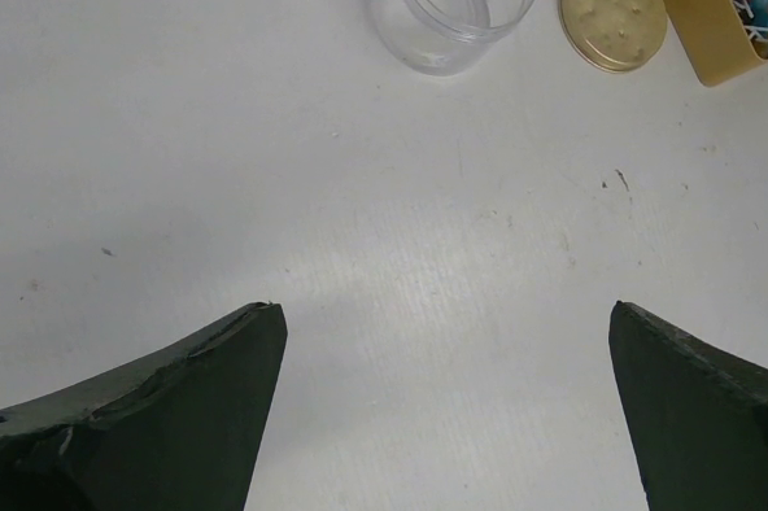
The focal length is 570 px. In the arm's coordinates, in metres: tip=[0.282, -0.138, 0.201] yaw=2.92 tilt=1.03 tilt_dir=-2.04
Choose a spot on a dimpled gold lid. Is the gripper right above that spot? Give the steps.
Dimpled gold lid: pixel (612, 4)
Spot straight below the gripper: (325, 313)
Offset right in the picture ~ 0.186 m
Offset up in the picture ~ 0.212 m
Picture right, in the arm's axes = (cos(yaw), sin(yaw)) = (cos(2.92), sin(2.92)) = (-0.976, 0.220)
Picture up, in the arm's axes = (-sin(yaw), cos(yaw)) = (-0.220, -0.976)
Move = offset right * picture right + offset up * picture up = 0.186 * (-0.976, 0.220) + 0.212 * (-0.220, -0.976) = (-0.228, -0.166) m
New position = tip + move = (0.282, -0.138) + (-0.228, -0.166) = (0.054, -0.304) m
Distance to move = sqrt((-0.228)**2 + (-0.166)**2) = 0.282 m
Lined up (within 0.02 m)? 0.282 >= 0.02, so no
